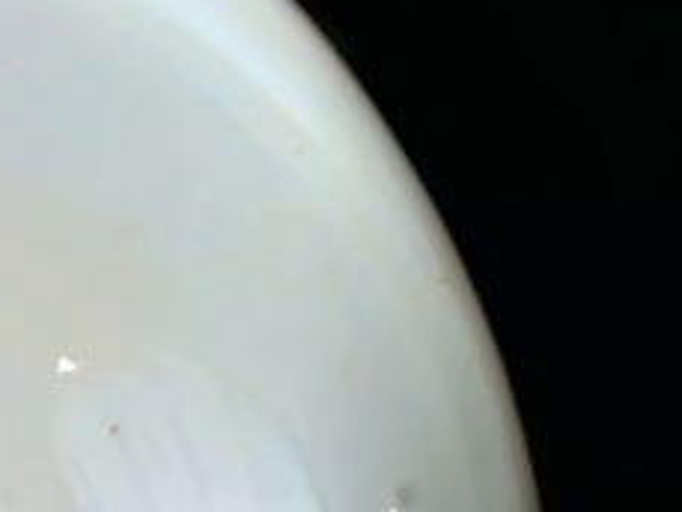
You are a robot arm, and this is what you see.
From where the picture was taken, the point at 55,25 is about 4.8 inches away.
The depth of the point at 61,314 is 4.7 inches.
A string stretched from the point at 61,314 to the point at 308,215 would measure 1.3 inches.
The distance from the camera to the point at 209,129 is 4.5 inches.
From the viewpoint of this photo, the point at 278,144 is 4.3 inches away.
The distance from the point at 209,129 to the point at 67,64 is 0.8 inches.
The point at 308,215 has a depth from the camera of 4.3 inches.
